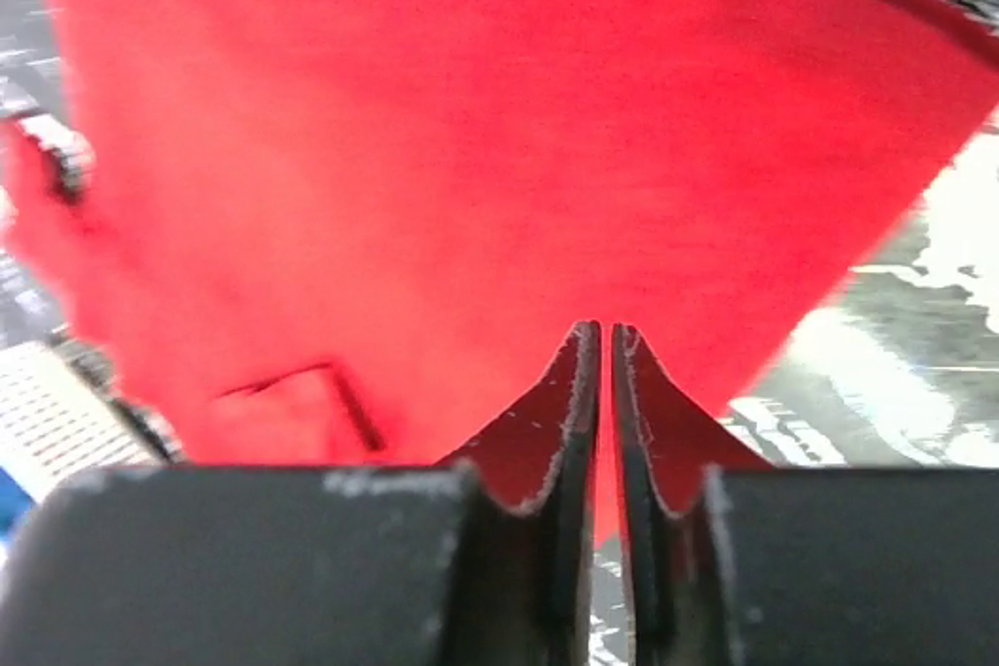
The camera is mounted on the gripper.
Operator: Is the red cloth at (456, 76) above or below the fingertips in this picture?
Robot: The red cloth at (456, 76) appears above the fingertips in the picture.
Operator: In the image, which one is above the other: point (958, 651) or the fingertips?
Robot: The fingertips appear above point (958, 651) in the image.
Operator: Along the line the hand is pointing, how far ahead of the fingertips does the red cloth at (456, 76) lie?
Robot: That'd be 132 millimeters.
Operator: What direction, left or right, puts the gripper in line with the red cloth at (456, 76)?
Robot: Left for the red cloth at (456, 76).
